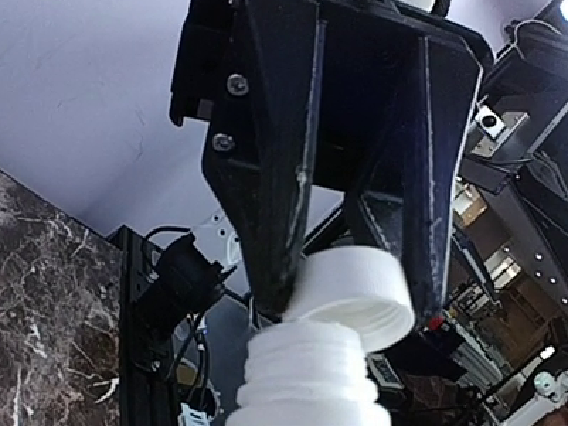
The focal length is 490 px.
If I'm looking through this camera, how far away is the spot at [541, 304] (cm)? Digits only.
487.6
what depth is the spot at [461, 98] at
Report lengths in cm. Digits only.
12.4
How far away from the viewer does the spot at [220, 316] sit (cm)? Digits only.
80.6
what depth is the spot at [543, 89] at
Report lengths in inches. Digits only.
29.8
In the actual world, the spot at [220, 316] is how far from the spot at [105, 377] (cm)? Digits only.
33.1
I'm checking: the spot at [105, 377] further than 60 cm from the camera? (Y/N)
N
